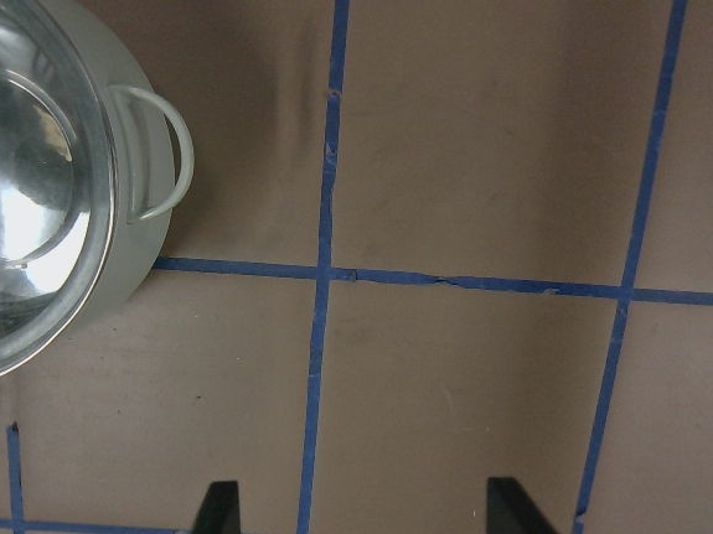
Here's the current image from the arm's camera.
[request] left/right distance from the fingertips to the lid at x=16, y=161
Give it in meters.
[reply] From here, 0.203 m left.
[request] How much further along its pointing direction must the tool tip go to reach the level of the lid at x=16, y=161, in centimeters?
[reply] 21.7 cm or so.
